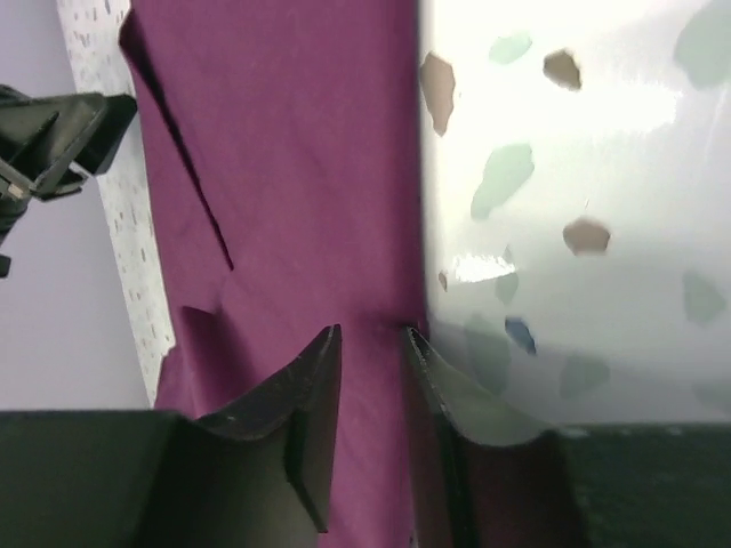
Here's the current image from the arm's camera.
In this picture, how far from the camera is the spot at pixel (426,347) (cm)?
11.9 centimeters
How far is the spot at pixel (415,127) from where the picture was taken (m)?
0.126 meters
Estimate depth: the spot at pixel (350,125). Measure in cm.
14.1 centimeters
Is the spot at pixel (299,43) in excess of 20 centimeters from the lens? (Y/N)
N
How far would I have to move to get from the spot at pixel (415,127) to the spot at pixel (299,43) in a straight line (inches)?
2.5 inches
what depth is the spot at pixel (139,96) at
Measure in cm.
31.3 centimeters
